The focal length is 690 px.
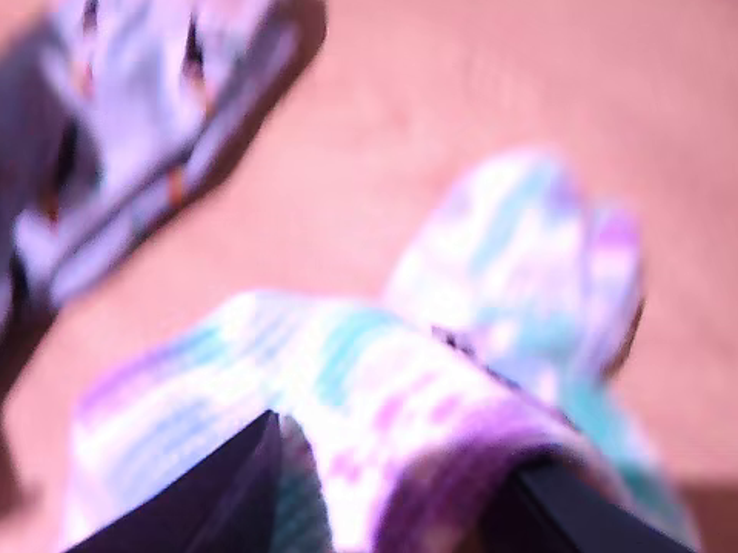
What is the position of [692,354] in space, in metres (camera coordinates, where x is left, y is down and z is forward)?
(-0.096, 0.023, 0.207)

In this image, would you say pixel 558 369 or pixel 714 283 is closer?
pixel 558 369

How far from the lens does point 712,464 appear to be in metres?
0.193

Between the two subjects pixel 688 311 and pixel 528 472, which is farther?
pixel 688 311

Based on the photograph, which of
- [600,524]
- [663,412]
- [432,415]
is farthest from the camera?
[663,412]

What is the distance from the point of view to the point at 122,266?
23.0cm

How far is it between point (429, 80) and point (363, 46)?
30 mm

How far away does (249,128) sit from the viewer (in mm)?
253

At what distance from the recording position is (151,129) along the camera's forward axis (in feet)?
0.713

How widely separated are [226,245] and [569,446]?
0.154 meters

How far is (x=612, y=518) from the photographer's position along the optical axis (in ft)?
0.295

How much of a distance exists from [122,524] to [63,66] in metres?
0.172

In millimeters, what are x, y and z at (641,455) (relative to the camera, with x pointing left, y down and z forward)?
(-64, 42, 164)

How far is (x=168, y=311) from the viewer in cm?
22.4

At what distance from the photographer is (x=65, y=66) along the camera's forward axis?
0.710ft

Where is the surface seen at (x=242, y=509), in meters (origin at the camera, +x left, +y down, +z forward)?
(0.019, 0.034, 0.101)

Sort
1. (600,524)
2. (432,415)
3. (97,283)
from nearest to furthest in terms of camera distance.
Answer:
(600,524), (432,415), (97,283)

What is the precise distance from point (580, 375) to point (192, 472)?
11.2cm

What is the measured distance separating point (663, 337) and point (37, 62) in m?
0.206

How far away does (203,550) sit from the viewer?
0.086 m

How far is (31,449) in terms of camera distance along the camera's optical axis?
0.207 meters

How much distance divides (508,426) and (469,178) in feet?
0.401

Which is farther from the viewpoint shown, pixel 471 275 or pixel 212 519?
pixel 471 275
